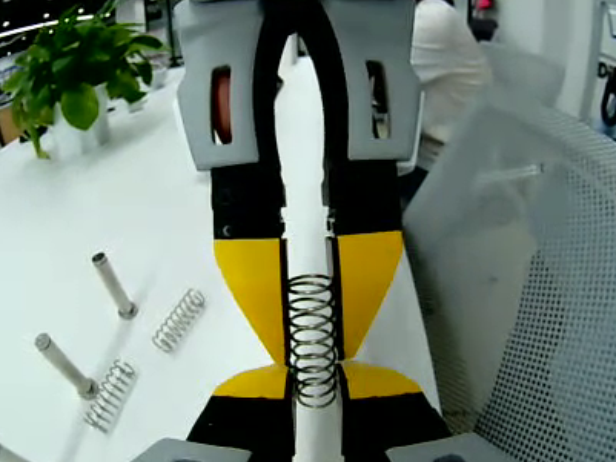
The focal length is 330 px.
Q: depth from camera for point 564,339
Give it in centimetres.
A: About 14.1 cm
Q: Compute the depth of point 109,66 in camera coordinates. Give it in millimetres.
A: About 466 mm
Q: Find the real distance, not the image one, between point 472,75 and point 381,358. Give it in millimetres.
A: About 766 mm
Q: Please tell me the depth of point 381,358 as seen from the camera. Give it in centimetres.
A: About 19.8 cm
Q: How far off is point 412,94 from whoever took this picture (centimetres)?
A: About 9.7 cm
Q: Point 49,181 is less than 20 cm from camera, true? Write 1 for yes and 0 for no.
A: 0
